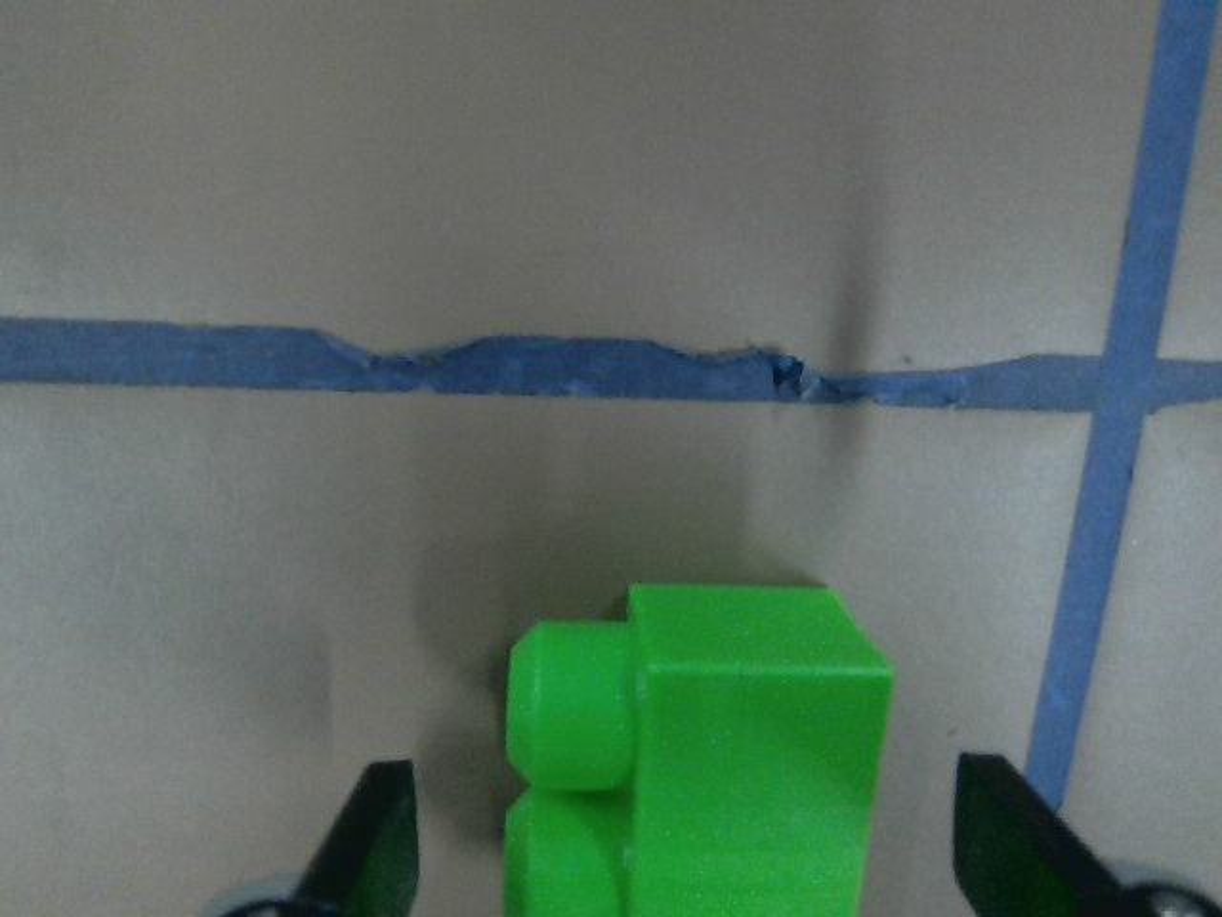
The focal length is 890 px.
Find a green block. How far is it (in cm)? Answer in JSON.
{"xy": [694, 740], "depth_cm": 13.0}
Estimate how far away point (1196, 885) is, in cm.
18.9
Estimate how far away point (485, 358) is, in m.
0.146
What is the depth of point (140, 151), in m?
0.134
